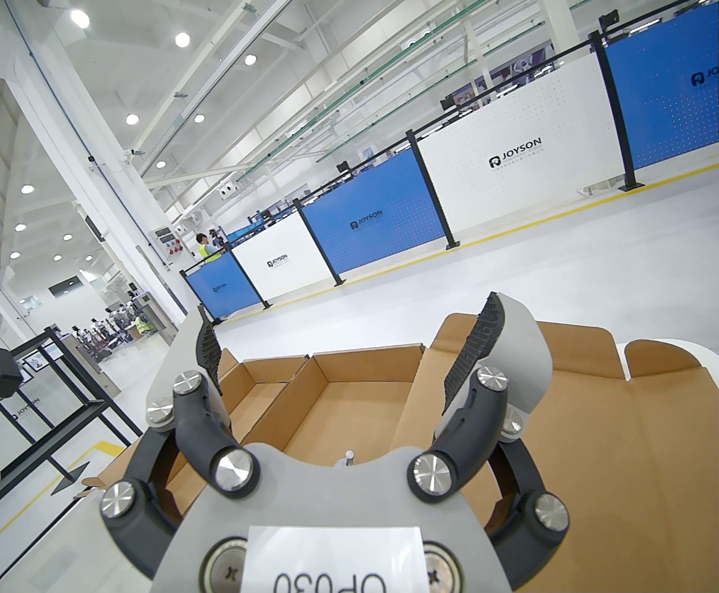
Which of these is closer to the viewer: the spot at (x=232, y=529) or the spot at (x=639, y=247)? Return JSON.
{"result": "spot at (x=232, y=529)"}
Could you estimate how far the spot at (x=472, y=388) is from the camera in m? Return JSON.
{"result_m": 0.07}
Between the spot at (x=412, y=81) and the spot at (x=623, y=72), which is nearer the lens? Return JSON.
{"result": "spot at (x=623, y=72)"}
